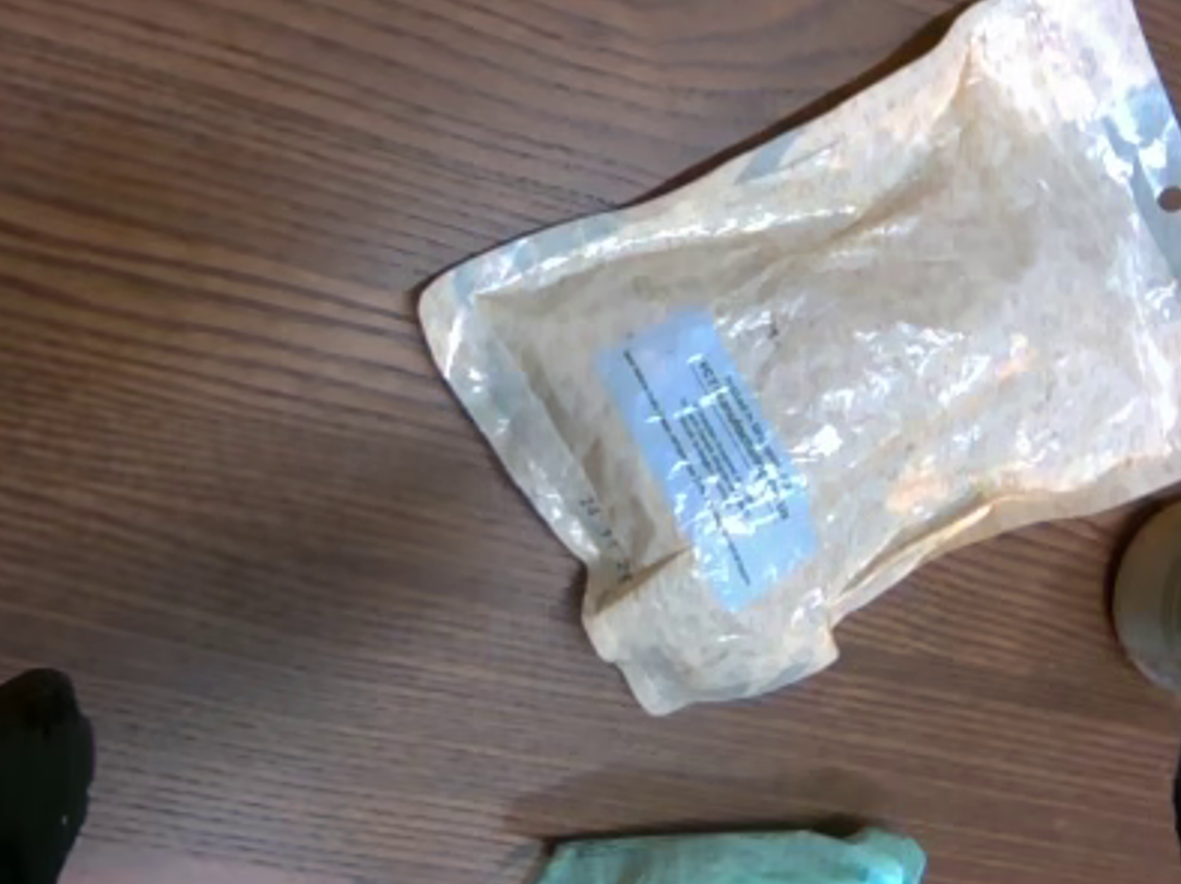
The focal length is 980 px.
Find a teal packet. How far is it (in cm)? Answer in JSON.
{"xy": [804, 876], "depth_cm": 27.8}
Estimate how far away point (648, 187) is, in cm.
27.9
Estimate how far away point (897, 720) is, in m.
0.31
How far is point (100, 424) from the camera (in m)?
0.25
